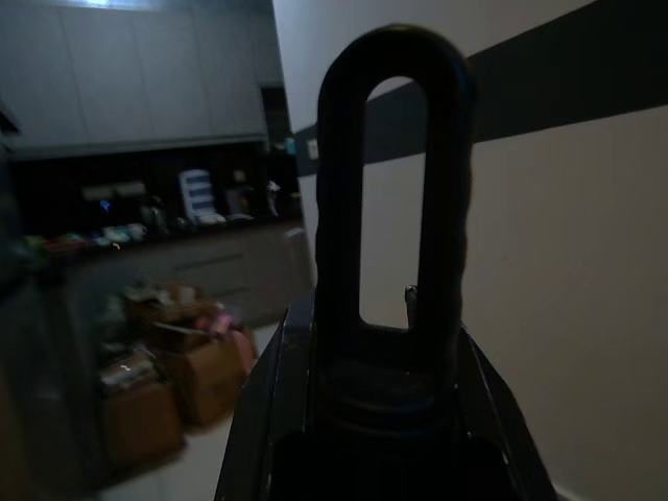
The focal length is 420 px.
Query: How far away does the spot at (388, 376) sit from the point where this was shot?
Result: Maybe 70 mm.
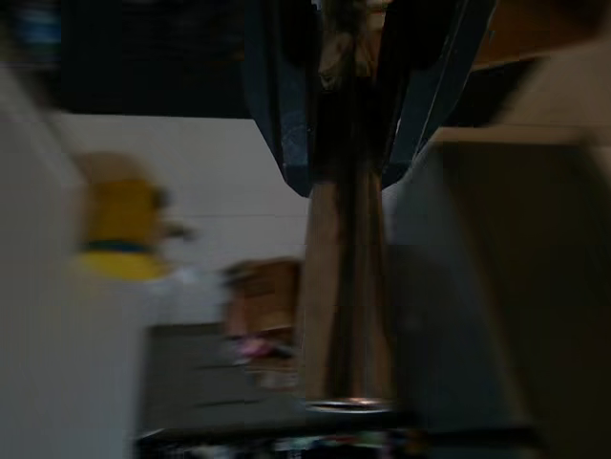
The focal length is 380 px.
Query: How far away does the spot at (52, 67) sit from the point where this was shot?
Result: Maybe 862 mm.
